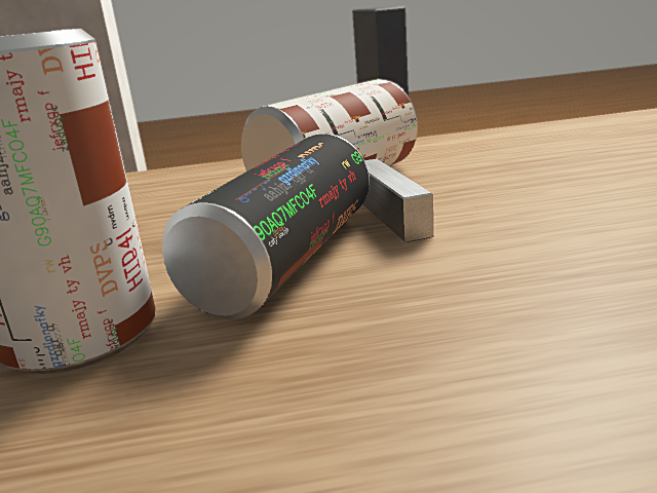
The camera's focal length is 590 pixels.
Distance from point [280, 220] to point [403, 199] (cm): 8.5
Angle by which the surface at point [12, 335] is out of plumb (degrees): 0
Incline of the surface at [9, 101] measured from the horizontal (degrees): 90
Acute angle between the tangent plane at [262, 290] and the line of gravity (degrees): 16
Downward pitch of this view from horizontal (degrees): 22
